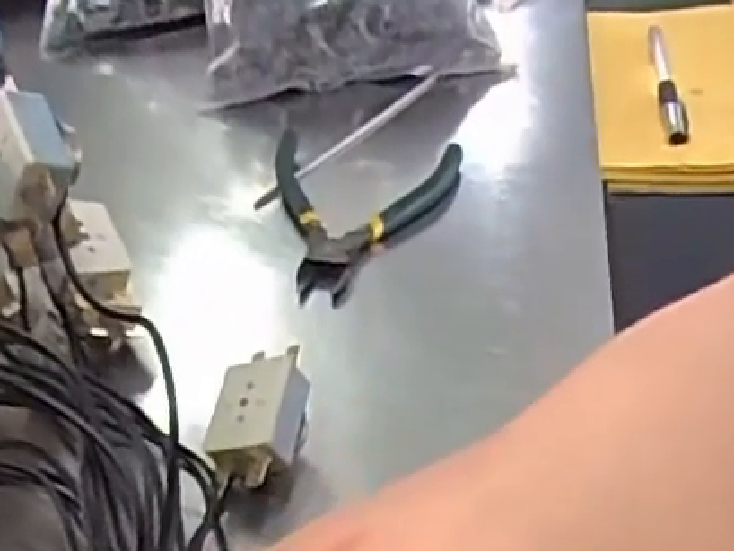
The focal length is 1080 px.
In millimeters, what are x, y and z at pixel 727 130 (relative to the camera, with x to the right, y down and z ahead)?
(197, -78, 605)

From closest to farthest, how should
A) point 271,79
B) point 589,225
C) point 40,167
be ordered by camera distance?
point 40,167
point 271,79
point 589,225

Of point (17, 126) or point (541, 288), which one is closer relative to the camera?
point (17, 126)

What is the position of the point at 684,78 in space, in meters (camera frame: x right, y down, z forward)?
(0.187, -0.115, 0.655)

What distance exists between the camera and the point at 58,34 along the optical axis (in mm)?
690

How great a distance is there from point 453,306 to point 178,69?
0.231m

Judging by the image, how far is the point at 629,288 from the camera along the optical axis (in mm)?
614

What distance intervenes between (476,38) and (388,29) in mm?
54

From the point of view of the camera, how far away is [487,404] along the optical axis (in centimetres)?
75.1

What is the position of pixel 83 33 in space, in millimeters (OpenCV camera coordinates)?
(-177, -150, 691)

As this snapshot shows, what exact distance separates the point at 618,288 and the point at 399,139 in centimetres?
16.0

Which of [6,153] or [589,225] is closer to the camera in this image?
[6,153]

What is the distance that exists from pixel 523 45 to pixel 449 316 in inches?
6.98

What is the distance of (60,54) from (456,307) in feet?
0.980

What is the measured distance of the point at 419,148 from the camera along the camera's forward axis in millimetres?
670

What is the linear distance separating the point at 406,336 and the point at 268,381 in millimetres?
356

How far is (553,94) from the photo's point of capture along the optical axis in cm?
64.2

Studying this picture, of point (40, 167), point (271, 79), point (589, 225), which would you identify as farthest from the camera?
point (589, 225)

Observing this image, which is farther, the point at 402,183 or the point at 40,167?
the point at 402,183

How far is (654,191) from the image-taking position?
1.871 ft

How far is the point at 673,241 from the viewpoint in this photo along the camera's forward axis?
1.933 ft

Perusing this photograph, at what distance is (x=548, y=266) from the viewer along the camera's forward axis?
27.76 inches

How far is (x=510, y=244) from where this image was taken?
2.282 feet
